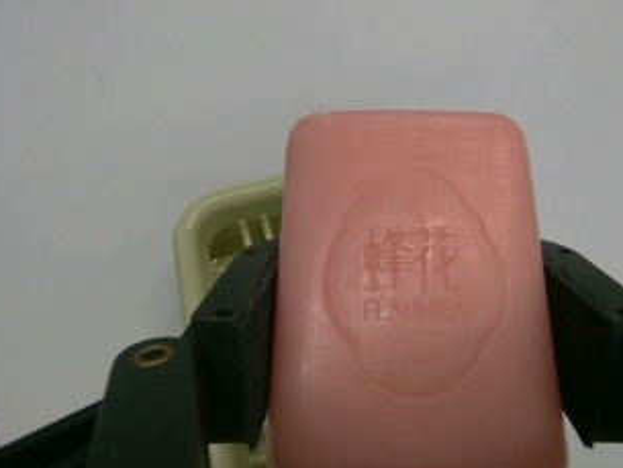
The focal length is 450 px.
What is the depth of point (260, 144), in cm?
21.7
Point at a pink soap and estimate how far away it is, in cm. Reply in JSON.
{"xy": [417, 397], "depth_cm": 6.6}
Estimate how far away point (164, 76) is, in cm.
23.3
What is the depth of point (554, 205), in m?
0.210
